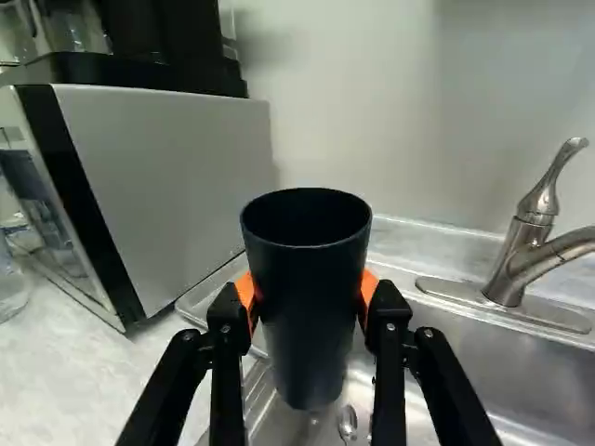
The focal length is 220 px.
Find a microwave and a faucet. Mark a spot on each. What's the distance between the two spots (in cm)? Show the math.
Microwave: at (133, 181), depth: about 26.4 cm
Faucet: at (525, 257), depth: about 31.7 cm
Gap across the image: about 53.4 cm
Depth gap = 31.7 - 26.4 = 5.3 cm
Straight-line distance = sqrt(gap across the image^2 + depth gap^2) = sqrt(53.4^2 + 5.3^2) = 53.7 cm
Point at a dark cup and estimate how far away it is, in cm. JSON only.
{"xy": [307, 236], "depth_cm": 17.3}
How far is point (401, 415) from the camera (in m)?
0.08
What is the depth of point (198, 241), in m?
0.37
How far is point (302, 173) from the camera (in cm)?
56.7
